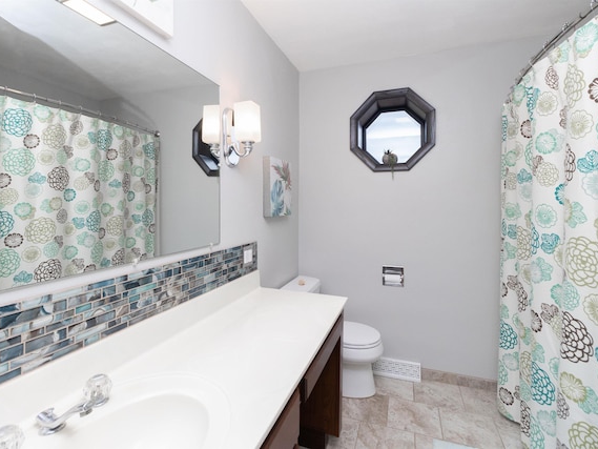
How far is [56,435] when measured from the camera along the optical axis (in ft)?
2.11

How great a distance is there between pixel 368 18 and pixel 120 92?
1528 millimetres

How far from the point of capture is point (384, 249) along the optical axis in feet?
7.83

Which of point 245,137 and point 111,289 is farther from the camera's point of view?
point 245,137

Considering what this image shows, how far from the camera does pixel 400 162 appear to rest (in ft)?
7.68

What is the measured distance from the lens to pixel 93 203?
0.90m

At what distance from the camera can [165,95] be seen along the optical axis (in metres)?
1.15

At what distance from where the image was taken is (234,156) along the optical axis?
1.55 m

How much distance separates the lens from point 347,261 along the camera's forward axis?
248 centimetres

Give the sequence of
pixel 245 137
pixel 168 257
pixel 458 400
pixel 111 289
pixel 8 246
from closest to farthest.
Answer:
pixel 8 246
pixel 111 289
pixel 168 257
pixel 245 137
pixel 458 400

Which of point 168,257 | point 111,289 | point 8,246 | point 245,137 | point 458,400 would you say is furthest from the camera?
point 458,400

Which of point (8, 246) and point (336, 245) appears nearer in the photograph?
point (8, 246)

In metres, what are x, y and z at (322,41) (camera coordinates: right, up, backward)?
(0.15, 1.25, -2.06)

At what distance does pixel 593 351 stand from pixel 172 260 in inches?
62.7

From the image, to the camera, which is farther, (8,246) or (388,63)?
(388,63)

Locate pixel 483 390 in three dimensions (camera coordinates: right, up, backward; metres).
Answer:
(1.31, -1.18, -2.19)

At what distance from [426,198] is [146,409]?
2.13 metres

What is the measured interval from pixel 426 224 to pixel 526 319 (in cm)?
85

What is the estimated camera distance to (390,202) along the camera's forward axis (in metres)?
2.36

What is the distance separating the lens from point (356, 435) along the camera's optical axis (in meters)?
1.74

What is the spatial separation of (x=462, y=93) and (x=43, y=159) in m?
2.44

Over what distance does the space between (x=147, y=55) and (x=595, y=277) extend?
179cm

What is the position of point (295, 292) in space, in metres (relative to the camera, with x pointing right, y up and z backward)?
(-0.02, -0.39, -1.72)
